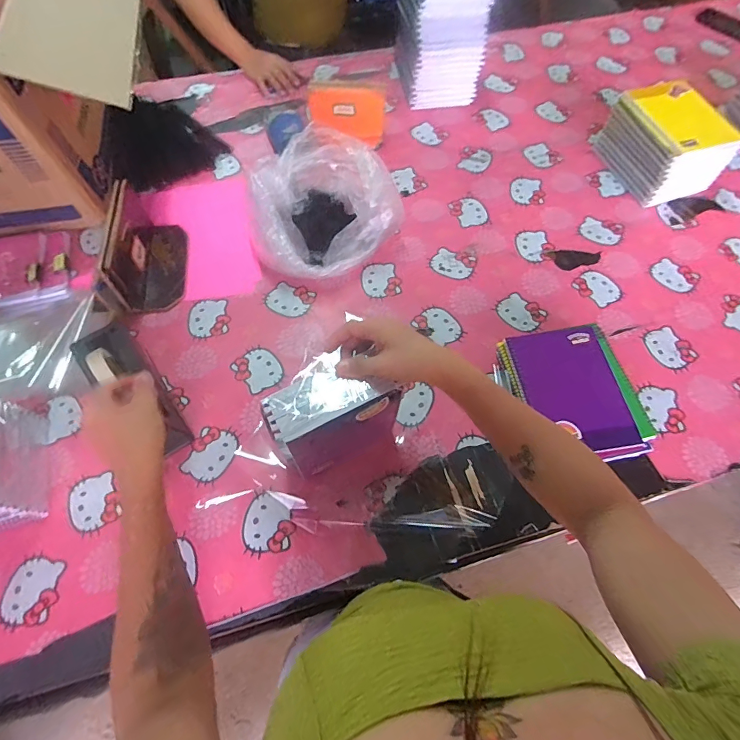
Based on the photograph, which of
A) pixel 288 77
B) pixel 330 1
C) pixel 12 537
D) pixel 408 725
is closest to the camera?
pixel 408 725

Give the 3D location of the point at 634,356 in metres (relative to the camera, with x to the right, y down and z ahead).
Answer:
(0.472, -0.024, 0.746)

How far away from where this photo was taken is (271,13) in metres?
1.21

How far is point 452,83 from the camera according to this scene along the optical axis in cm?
99.9

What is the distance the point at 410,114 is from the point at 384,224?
456 mm

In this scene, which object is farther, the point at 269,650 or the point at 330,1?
the point at 269,650

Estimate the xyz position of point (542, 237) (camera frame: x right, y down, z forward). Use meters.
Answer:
(0.355, -0.273, 0.860)

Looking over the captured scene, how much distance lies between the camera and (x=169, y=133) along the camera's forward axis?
969 mm

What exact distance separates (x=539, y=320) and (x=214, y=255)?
63.7cm

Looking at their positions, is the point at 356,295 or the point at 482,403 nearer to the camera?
the point at 482,403

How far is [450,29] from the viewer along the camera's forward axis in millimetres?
893

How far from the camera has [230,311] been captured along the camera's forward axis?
0.77 m

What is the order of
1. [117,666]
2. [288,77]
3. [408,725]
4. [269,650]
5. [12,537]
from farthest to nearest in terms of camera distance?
[269,650] > [288,77] > [12,537] > [117,666] > [408,725]

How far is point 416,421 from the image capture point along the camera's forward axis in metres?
0.68

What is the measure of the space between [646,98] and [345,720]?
4.157 feet

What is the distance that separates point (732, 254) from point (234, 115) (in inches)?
45.50

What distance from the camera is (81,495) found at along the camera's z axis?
62.5cm

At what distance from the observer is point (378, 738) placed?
21.7cm

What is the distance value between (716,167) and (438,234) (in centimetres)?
59.4

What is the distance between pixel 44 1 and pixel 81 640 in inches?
38.19

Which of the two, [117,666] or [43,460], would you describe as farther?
[43,460]

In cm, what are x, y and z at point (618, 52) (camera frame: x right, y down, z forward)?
(69.9, -89.4, 117.5)

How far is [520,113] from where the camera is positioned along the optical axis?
1036mm
